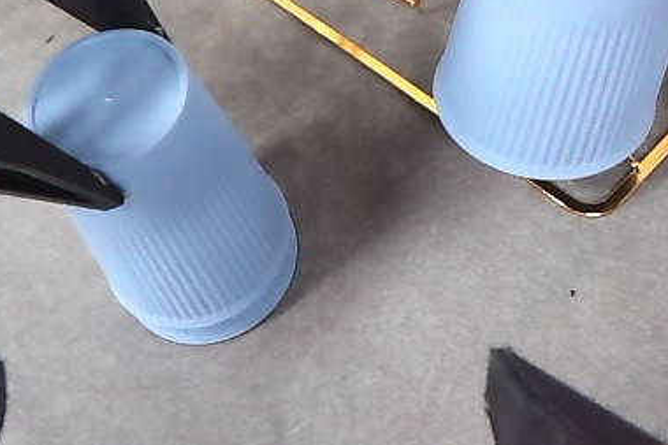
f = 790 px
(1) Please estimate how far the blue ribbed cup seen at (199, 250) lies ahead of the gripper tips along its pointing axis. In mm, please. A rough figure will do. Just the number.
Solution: 152
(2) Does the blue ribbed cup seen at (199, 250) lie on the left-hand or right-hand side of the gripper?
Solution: left
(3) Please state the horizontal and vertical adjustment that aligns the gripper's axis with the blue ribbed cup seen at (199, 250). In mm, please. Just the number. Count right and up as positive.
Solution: (-17, -51)
